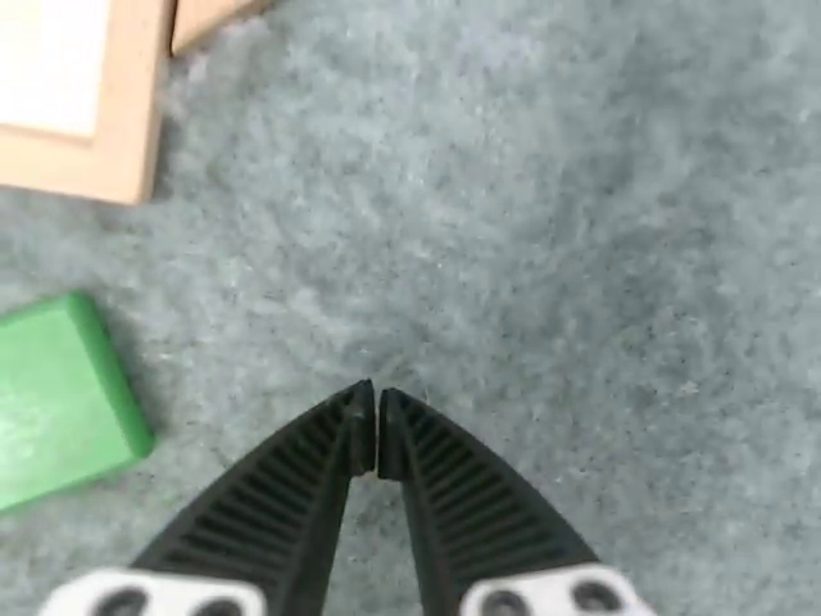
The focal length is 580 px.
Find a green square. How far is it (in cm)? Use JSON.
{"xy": [72, 424], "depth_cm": 11.0}
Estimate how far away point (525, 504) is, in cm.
9.2
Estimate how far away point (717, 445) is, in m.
0.141
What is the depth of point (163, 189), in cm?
11.8
